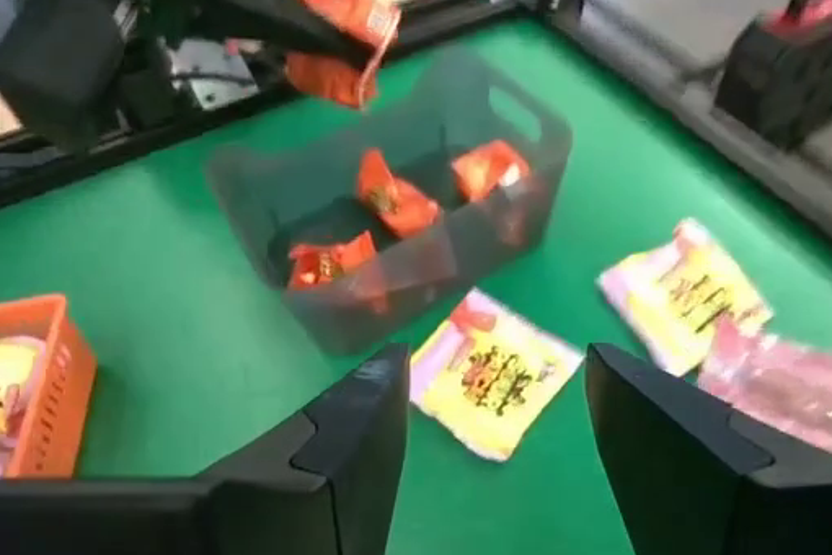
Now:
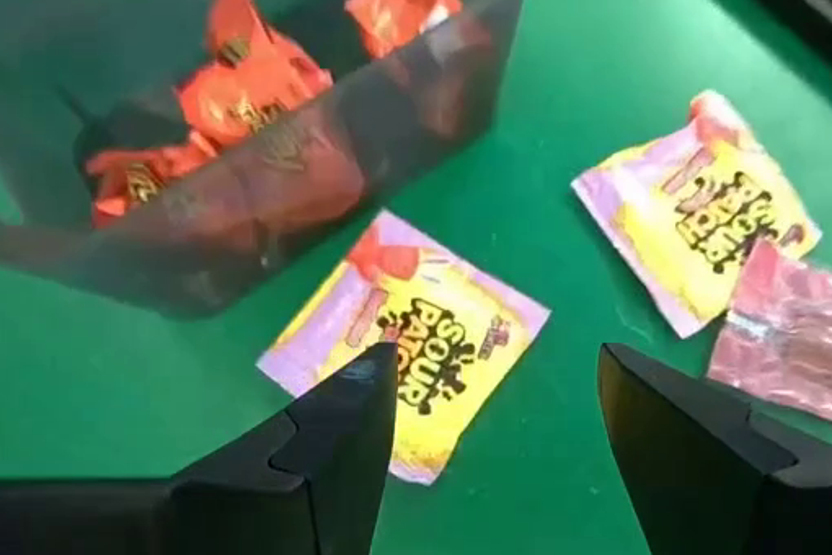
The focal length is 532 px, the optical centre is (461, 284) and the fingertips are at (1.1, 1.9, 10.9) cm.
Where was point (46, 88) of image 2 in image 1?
[263, 207]
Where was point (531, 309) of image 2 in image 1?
[570, 355]
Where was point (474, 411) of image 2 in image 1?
[533, 417]
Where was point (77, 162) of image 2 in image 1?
[271, 253]
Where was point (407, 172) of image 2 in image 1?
[487, 266]
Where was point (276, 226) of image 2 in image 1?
[408, 293]
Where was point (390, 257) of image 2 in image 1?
[477, 318]
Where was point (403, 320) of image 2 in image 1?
[486, 358]
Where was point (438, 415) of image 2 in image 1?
[508, 417]
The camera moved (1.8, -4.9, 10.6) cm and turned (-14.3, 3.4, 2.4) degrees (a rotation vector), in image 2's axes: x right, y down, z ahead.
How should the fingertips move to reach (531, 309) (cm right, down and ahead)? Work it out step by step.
Match in image 1: (570, 355)
Lens distortion: small
With the camera's turn undone = (570, 355) rotated by (14.3, -3.4, -2.4) degrees = (537, 218)
Disparity in y = 218 - 309 = -91 px
Pixels from centre = 218 - 284 = -66 px
Depth = (focal length * move down - pixels from centre * move ahead) / disparity = (532 * (-4.9) - (-66) * 10.6) / (-91) = (-2606.8 - (-699.6)) / (-91) = -1907.2 / (-91) = 21.0 cm
Right of the camera = (x - centre x) * depth / focal length = (531 - 461) * 21.0 / 532 = 2.8 cm
Down from the camera = (y - centre y) * depth / focal length = (309 - 284) * 21.0 / 532 = 1.0 cm
From the fingertips = (right, down, depth) - fingertips = (2.8, 1.0, 21.0) - (1.1, 1.9, 10.9) = (1.7, -0.9, 10.1) cm
Would closing now pinch that exact spot? no
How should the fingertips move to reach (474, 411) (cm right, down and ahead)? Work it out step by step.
Match in image 1: (533, 417)
Lens distortion: small
With the camera's turn undone = (533, 417) rotated by (14.3, -3.4, -2.4) degrees = (502, 279)
Disparity in y = 279 - 411 = -132 px
Pixels from centre = 279 - 284 = -5 px
Depth = (focal length * move down - pixels from centre * move ahead) / disparity = (532 * (-4.9) - (-5) * 10.6) / (-132) = (-2606.8 - (-53)) / (-132) = -2553.8 / (-132) = 19.3 cm
Right of the camera = (x - centre x) * depth / focal length = (474 - 461) * 19.3 / 532 = 0.5 cm
Down from the camera = (y - centre y) * depth / focal length = (411 - 284) * 19.3 / 532 = 4.6 cm
From the fingertips = (right, down, depth) - fingertips = (0.5, 4.6, 19.3) - (1.1, 1.9, 10.9) = (-0.6, 2.7, 8.4) cm
Would closing now pinch that exact spot? no
